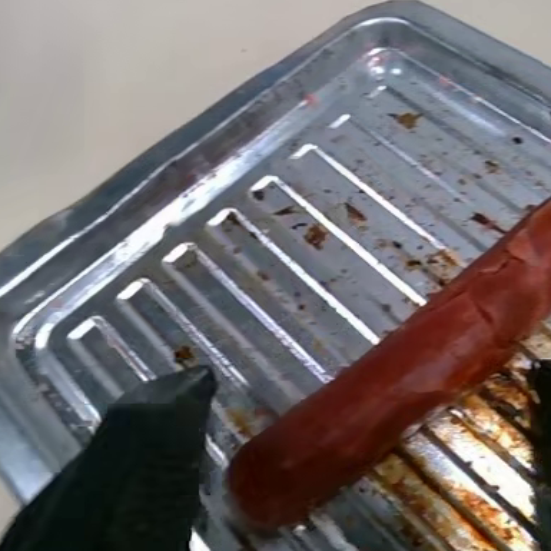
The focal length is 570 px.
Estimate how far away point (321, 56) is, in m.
0.15
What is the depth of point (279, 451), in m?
0.10
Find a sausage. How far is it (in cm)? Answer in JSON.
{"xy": [462, 335], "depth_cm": 10.2}
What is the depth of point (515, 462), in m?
0.10
